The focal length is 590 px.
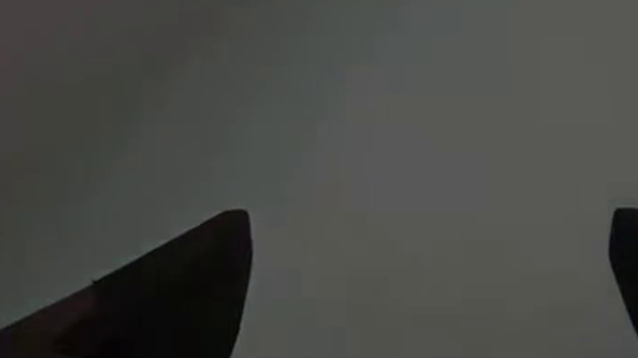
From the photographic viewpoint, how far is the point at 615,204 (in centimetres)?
17.5

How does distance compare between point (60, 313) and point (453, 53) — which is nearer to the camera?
point (60, 313)

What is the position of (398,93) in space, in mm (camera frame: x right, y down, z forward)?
(28, -30, 204)

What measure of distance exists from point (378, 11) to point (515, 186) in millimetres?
85

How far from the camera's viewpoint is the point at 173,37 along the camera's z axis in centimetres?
23.0

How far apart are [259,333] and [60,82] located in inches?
4.90

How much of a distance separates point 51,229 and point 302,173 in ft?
0.275

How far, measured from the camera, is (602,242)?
0.560 feet

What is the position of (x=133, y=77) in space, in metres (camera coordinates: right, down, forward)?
(-0.068, -0.038, 0.225)

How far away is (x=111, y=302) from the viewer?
7.4cm

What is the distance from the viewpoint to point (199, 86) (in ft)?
0.716

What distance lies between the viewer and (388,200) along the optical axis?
18.8cm

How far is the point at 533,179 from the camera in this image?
0.183 meters

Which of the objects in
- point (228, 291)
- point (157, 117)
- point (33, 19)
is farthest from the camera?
point (33, 19)

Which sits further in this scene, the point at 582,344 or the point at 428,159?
the point at 428,159

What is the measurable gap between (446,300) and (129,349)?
119 millimetres

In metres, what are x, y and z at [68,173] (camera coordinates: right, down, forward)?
(-0.085, -0.002, 0.211)

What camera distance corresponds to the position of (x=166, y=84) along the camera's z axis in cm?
22.1

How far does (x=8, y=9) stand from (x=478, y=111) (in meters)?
0.195

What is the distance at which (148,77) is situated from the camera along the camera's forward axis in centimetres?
22.4

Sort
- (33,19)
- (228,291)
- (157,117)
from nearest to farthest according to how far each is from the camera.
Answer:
(228,291) → (157,117) → (33,19)

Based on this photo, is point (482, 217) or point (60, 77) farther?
point (60, 77)

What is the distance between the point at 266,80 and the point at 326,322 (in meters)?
0.089
